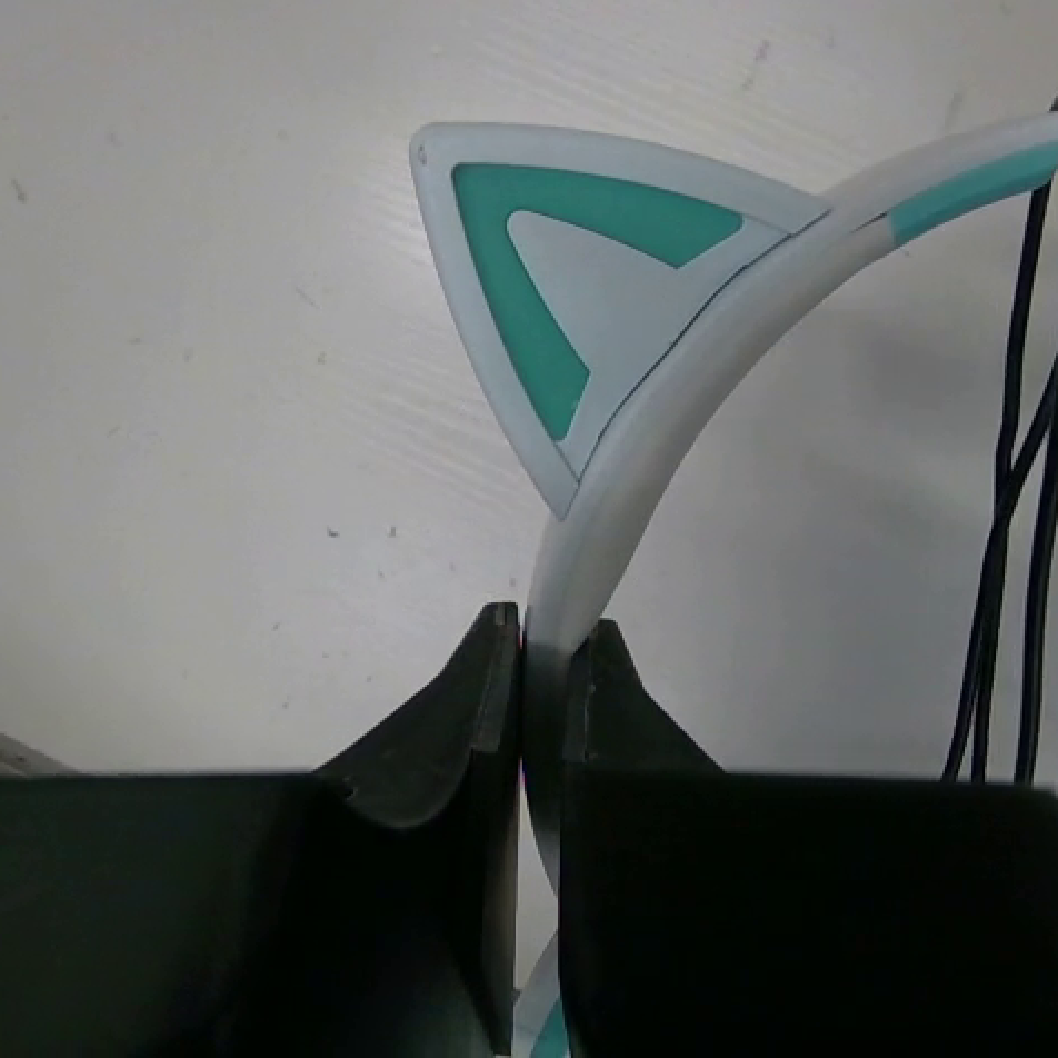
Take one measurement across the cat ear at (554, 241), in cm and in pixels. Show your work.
Real span ≈ 4.1 cm
Opposite edges: (423, 128), (672, 343)
Span in the image = √((672 - 423)² + (343 - 128)²) = 329 px
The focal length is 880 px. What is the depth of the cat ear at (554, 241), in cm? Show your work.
Distance = focal length × real span / span in the image = 880 × 4.1 / 329 = 11.0 cm
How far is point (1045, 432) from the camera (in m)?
0.29
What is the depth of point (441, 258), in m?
0.11
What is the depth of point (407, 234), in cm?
31.8
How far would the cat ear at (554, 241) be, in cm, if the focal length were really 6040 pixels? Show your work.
Distance = focal length × real span / span in the image = 6040 × 4.1 / 329 = 75.3 cm
